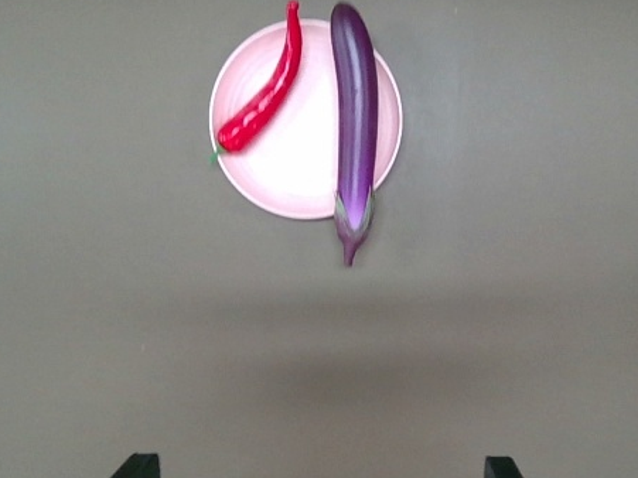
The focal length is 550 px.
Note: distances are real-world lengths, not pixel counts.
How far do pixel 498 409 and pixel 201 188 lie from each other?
0.41 metres

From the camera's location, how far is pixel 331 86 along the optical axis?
1.888ft

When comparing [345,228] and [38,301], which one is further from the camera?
[38,301]

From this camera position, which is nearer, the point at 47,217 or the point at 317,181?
the point at 317,181

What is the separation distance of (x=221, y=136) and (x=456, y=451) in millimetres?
429

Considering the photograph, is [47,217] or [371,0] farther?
[47,217]

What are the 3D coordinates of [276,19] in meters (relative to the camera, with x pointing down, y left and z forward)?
(-0.229, 0.043, 0.584)

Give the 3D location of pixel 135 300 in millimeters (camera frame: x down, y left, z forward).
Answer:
(69, 203, 622)

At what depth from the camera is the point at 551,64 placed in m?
0.56

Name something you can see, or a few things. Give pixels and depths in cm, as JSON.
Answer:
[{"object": "eggplant", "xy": [352, 112], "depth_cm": 52.7}]

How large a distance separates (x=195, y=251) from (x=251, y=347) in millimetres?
122

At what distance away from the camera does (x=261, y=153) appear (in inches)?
23.14

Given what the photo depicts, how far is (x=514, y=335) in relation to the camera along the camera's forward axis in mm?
584

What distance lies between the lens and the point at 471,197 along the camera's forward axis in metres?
0.58

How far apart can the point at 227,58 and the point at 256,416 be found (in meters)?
0.39

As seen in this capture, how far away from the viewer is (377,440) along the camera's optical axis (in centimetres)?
60.8

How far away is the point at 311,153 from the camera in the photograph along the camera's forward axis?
0.58 meters

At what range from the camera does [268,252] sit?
0.60 metres
